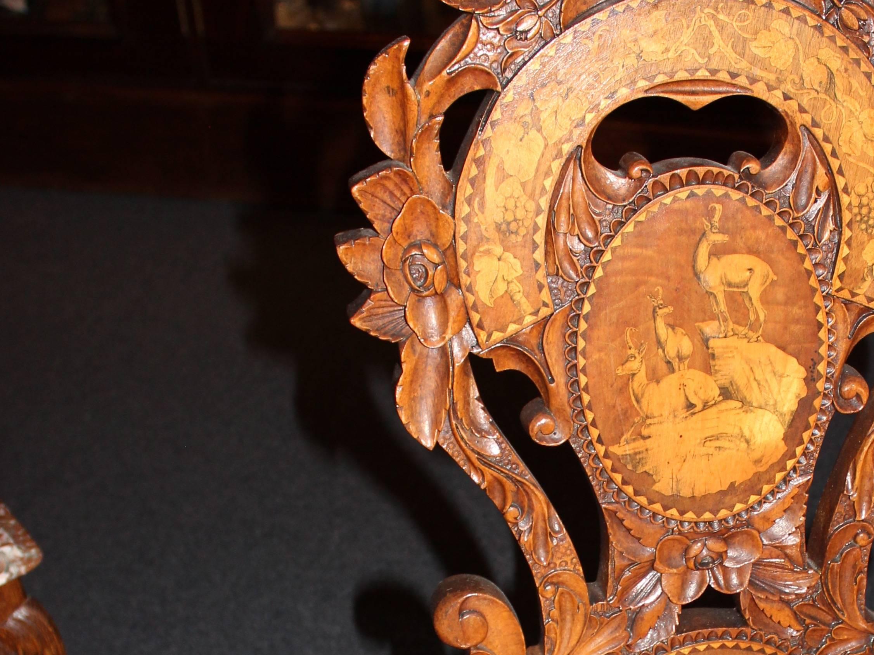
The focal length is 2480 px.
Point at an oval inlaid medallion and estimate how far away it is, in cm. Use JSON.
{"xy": [702, 353], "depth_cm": 133.5}
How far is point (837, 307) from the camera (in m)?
1.341
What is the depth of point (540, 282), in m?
1.289
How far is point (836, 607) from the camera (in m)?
1.416
